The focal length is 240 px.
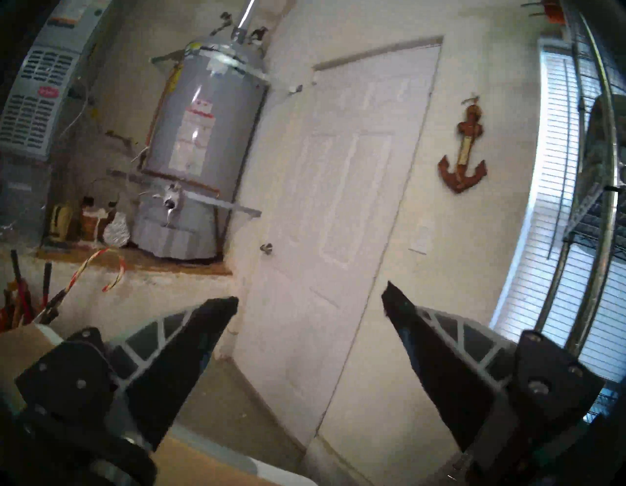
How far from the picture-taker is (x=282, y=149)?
153.7 centimetres

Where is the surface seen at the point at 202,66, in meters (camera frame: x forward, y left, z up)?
(1.327, 0.680, 1.097)

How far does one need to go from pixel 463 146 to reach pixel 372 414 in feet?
3.448

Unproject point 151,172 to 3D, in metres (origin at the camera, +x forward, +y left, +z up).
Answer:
(1.379, 0.989, 0.428)

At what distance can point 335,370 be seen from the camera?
1.036 meters

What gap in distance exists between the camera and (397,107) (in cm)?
99.3

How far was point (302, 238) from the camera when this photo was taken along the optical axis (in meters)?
1.321

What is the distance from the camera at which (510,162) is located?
2.133ft

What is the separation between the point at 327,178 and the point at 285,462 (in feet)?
4.880

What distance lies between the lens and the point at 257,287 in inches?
61.41

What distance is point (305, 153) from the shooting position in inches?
55.18

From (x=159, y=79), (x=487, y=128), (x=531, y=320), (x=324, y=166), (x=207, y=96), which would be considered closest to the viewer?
(x=531, y=320)

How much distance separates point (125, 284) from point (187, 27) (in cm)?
199.6

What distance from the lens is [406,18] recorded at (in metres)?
0.963

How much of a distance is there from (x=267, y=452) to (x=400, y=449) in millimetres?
714

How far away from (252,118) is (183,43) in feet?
2.891

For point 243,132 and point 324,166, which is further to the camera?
point 243,132

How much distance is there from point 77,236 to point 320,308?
153.6 cm

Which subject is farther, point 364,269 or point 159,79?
point 159,79

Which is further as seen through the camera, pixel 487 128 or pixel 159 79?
pixel 159 79

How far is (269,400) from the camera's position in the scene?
4.397 ft

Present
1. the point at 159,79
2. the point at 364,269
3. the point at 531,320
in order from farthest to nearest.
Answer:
the point at 159,79
the point at 364,269
the point at 531,320

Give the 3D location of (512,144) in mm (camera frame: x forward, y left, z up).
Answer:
(644, -648, 307)
